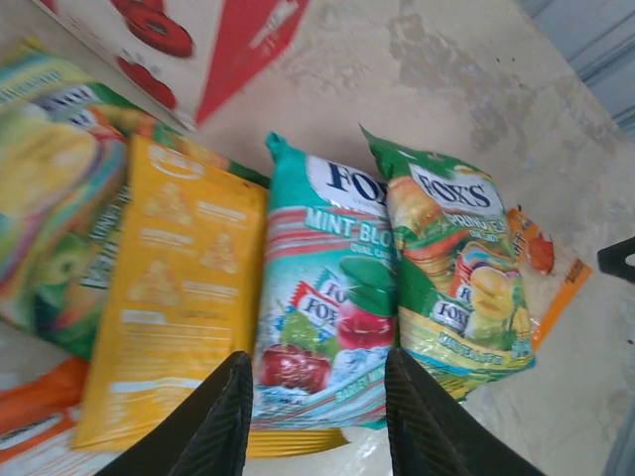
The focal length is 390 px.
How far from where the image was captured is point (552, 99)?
403 millimetres

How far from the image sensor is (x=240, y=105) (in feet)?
0.848

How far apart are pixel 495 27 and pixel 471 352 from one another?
35.7 centimetres

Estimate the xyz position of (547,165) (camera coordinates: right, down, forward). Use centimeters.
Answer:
(22.3, -6.7, 36.6)

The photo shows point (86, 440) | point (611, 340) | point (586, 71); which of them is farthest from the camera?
point (586, 71)

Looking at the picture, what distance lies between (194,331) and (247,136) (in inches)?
5.34

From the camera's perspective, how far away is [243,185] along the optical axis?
19.9 centimetres

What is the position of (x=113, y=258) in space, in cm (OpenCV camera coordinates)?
(-9.1, 1.0, 17.6)

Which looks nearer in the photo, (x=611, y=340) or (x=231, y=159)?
(x=231, y=159)

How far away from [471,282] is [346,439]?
110 mm

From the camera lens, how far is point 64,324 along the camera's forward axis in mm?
165

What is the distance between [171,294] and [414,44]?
1.008ft

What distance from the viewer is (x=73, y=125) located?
182 mm

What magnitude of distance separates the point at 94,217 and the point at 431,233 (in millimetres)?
172

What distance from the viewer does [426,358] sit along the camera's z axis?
202 mm

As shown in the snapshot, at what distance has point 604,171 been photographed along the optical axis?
400 millimetres

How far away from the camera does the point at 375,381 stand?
200 millimetres

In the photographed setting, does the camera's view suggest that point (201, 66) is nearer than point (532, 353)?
Yes

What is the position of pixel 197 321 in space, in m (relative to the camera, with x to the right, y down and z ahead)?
(-0.051, 0.038, 0.171)

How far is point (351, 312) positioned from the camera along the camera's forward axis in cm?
19.5

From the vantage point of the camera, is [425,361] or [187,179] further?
[425,361]

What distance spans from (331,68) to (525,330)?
0.234 m

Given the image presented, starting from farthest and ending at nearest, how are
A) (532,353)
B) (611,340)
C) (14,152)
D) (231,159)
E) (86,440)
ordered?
(611,340), (532,353), (231,159), (14,152), (86,440)
